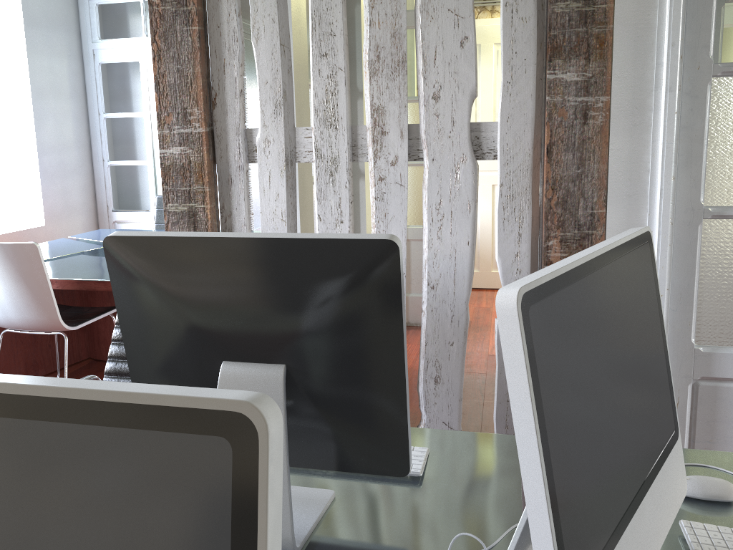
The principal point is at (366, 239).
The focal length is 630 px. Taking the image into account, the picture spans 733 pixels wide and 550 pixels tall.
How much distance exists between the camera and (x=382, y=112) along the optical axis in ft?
6.67

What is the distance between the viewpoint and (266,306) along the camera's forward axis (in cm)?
97

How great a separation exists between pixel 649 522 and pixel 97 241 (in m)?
4.42

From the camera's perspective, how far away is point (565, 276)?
679mm

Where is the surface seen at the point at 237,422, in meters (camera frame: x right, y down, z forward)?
(-0.07, 0.10, 0.35)

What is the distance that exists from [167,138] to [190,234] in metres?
1.29

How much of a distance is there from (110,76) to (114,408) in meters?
6.38

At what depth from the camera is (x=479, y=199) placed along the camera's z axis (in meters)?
5.46

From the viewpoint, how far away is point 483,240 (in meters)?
5.50

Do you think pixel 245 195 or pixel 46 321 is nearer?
pixel 245 195

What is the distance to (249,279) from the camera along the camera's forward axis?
0.96 metres

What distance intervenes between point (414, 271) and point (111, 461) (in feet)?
13.7

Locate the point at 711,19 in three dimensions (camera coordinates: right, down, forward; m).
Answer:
(0.97, -0.62, 1.79)

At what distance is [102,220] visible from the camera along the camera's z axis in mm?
5939

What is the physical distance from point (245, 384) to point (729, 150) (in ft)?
5.22

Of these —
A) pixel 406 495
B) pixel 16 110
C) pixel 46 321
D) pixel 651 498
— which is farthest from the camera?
pixel 16 110

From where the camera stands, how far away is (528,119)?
194 cm

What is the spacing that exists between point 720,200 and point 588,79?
0.53m

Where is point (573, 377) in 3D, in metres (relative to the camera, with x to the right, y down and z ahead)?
(0.22, 0.15, 0.67)

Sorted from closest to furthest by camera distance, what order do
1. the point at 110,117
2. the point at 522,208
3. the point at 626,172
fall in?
the point at 626,172 < the point at 522,208 < the point at 110,117

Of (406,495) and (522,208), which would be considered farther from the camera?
(522,208)

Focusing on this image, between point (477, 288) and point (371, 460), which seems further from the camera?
point (477, 288)

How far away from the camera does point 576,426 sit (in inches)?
26.2
